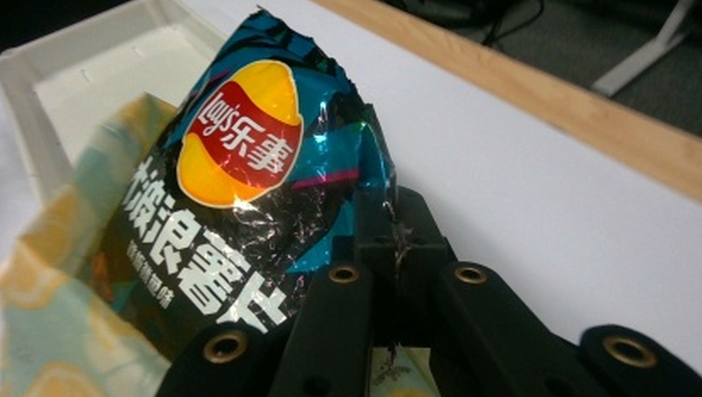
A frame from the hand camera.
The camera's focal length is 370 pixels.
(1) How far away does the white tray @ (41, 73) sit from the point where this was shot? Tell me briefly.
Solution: Roughly 16.6 inches.
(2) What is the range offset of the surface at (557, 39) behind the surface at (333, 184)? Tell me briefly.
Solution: 50.8 inches.
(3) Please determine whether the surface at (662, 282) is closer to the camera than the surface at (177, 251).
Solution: nope
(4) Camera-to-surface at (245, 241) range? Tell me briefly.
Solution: That's 4.9 inches.
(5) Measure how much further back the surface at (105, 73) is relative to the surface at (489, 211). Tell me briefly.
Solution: Around 6.3 inches deeper.
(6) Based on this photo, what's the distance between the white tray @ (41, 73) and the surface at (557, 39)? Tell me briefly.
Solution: Close to 62.4 inches.
